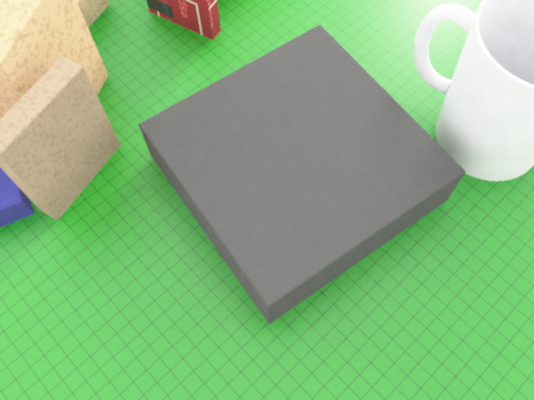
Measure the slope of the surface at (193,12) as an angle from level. 90 degrees
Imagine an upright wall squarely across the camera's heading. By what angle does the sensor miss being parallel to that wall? 64 degrees
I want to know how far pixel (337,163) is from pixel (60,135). 17 cm
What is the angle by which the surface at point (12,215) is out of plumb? 0 degrees
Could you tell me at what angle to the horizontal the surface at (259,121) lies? 0 degrees
